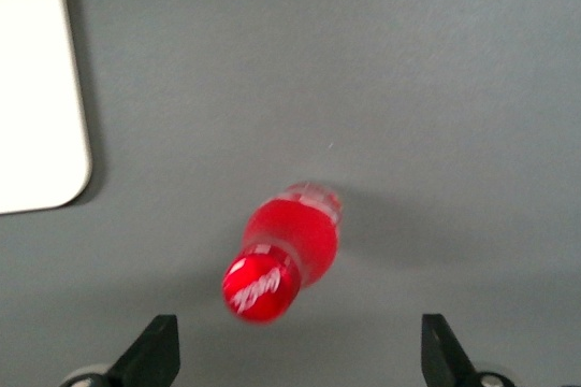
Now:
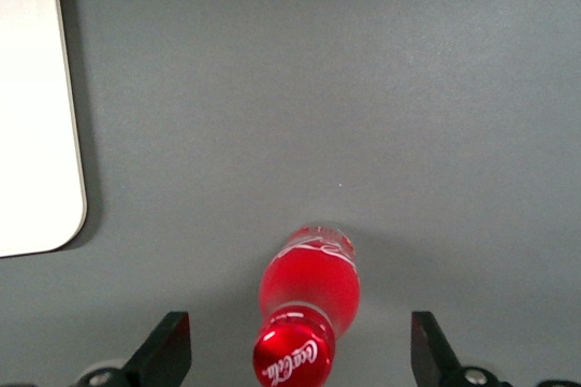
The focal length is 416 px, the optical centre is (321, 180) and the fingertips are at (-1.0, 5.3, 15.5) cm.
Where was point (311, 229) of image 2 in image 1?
[299, 186]
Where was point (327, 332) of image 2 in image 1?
[290, 268]
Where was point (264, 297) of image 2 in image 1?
[242, 242]
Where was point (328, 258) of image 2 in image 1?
[304, 208]
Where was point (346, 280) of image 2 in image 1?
[321, 228]
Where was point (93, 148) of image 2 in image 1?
[96, 109]
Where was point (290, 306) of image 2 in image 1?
[257, 245]
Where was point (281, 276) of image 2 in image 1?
[260, 220]
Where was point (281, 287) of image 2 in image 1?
[258, 229]
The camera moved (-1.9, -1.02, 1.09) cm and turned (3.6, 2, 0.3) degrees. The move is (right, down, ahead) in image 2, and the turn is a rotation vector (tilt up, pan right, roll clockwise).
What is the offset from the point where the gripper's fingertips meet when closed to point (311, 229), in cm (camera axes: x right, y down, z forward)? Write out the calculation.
In image 1: (299, 186)
Lens distortion: small
Corrected for the turn = (299, 186) rotated by (-3.6, -2, -0.3) degrees = (284, 212)
Parallax in x = 284 - 311 = -27 px
Pixels from centre = 284 - 321 = -37 px
Depth = (focal length * move right - pixels from centre * move ahead) / parallax = (416 * (-1.9) - (-37) * 1.09) / (-27) = (-790.4 - (-40.33)) / (-27) = -750.07 / (-27) = 27.8 cm
Right of the camera = (x - centre x) * depth / focal length = (311 - 321) * 27.8 / 416 = -0.7 cm
Down from the camera = (y - centre y) * depth / focal length = (229 - 180) * 27.8 / 416 = 3.3 cm
Offset = (right, down, depth) - fingertips = (-0.7, 3.3, 27.8) - (-1.0, 5.3, 15.5) = (0.3, -2.0, 12.3) cm
Is that point where the fingertips would close? no
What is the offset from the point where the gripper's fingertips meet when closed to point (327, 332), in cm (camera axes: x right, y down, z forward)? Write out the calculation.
In image 1: (290, 268)
Lens distortion: small
Corrected for the turn = (290, 268) rotated by (-3.6, -2, -0.3) degrees = (275, 296)
Parallax in x = 275 - 327 = -52 px
Pixels from centre = 275 - 321 = -46 px
Depth = (focal length * move right - pixels from centre * move ahead) / parallax = (416 * (-1.9) - (-46) * 1.09) / (-52) = (-790.4 - (-50.14)) / (-52) = -740.26 / (-52) = 14.2 cm
Right of the camera = (x - centre x) * depth / focal length = (327 - 321) * 14.2 / 416 = 0.2 cm
Down from the camera = (y - centre y) * depth / focal length = (332 - 180) * 14.2 / 416 = 5.2 cm
Offset = (right, down, depth) - fingertips = (0.2, 5.2, 14.2) - (-1.0, 5.3, 15.5) = (1.2, -0.1, -1.3) cm
Is that point where the fingertips would close? yes
